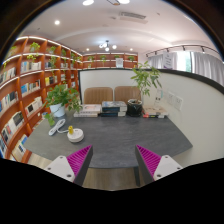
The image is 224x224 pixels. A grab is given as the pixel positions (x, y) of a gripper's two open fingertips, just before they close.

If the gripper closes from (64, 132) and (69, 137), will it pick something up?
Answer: No

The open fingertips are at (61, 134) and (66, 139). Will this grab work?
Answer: No

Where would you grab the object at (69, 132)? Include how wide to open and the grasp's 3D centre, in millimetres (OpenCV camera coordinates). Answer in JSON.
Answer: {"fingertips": [[66, 134], [74, 128]], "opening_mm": 72, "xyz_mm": [-249, 118, 476]}

